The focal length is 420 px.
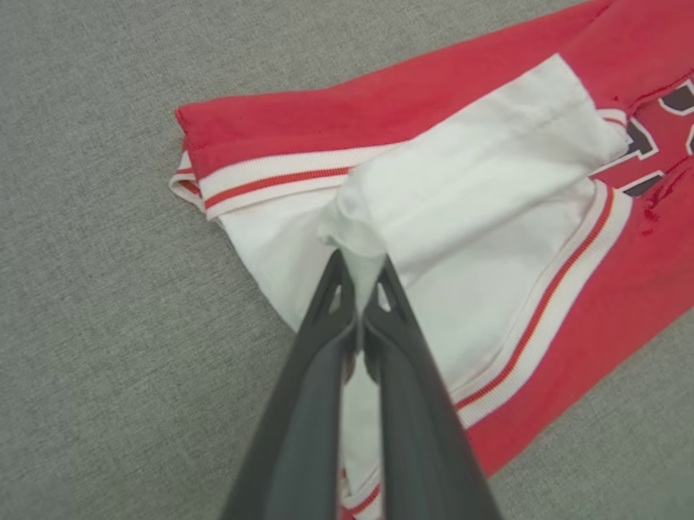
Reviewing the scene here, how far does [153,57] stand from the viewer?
0.194 m

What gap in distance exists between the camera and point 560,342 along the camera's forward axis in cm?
17.4

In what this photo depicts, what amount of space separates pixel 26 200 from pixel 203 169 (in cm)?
8.3

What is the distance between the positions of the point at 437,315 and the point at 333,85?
0.378 feet

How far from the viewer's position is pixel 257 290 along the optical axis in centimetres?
17.2

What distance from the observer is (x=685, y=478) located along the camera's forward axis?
0.590ft

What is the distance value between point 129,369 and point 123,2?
7.26 inches

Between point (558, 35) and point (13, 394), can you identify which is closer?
point (13, 394)

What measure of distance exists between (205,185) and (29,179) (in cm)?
8.5

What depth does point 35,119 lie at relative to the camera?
18.4 cm

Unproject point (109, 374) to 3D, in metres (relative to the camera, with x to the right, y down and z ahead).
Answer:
(-0.093, 0.045, 0.163)

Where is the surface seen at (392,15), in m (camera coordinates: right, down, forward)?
(0.024, -0.127, 0.204)

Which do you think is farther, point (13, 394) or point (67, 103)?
point (67, 103)

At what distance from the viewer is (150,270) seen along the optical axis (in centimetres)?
17.1

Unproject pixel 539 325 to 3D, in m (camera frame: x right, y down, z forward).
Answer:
(0.077, 0.026, 0.167)

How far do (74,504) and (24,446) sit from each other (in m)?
0.029

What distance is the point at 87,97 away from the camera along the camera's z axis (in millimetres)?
187

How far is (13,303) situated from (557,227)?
0.226m

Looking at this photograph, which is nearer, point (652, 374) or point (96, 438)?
point (96, 438)

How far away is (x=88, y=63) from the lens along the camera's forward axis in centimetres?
19.2

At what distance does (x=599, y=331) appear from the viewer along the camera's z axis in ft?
0.586
